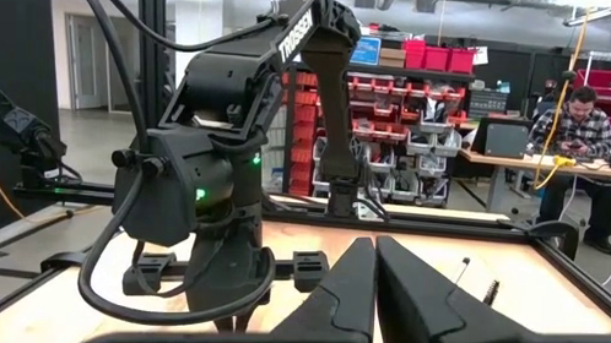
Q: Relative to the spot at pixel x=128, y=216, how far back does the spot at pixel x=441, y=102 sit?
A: 1.90 metres.
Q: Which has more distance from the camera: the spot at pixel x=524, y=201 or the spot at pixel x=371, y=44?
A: The spot at pixel x=524, y=201.
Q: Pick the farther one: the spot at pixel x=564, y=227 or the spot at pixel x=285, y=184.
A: The spot at pixel x=285, y=184.
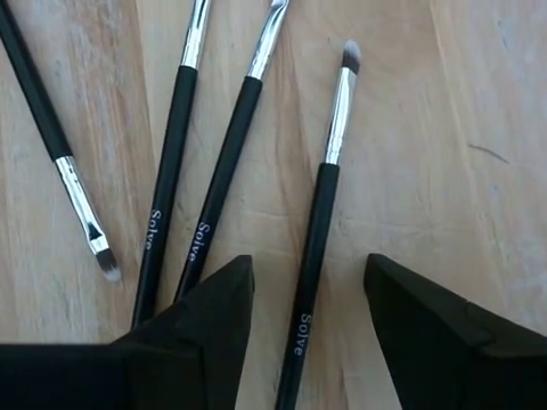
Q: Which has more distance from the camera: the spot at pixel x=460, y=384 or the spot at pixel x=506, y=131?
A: The spot at pixel x=506, y=131.
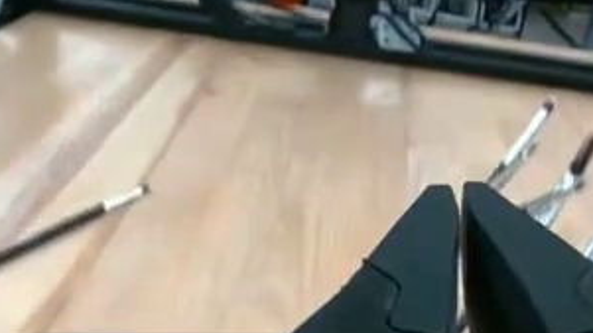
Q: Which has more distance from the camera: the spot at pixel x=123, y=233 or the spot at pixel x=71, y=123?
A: The spot at pixel x=71, y=123.
